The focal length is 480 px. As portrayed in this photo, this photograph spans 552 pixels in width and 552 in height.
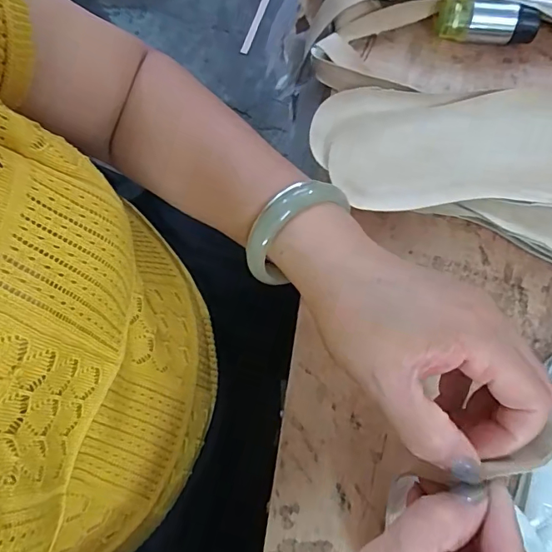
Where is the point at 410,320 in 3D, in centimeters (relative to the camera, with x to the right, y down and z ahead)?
(5.9, 2.0, 21.1)

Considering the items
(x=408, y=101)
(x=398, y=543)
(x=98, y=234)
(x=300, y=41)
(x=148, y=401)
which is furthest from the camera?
(x=300, y=41)

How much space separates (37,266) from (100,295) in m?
0.04

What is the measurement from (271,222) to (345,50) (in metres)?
0.22

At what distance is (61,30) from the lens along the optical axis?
282 mm

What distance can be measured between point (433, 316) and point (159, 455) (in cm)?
21.5

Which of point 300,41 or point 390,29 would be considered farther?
point 300,41

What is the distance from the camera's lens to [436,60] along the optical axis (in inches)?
15.89

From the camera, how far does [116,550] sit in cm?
32.7

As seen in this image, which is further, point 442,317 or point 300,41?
point 300,41

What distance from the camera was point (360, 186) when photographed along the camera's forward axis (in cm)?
34.4

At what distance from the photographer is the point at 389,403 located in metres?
0.21

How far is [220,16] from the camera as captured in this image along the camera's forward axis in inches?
51.38

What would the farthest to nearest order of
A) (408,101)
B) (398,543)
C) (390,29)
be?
(390,29), (408,101), (398,543)

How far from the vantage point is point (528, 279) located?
355 millimetres

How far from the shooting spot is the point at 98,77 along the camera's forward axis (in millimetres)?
306

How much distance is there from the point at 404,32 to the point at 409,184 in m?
0.16

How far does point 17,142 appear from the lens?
206 millimetres

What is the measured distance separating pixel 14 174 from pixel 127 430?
7.04 inches

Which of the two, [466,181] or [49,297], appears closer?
[49,297]

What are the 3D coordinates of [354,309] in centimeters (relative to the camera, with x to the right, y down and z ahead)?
(3.7, 1.5, 22.2)

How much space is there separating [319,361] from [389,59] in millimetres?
266

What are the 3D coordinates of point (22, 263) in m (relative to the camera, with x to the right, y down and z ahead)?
(-0.108, -0.006, 0.204)
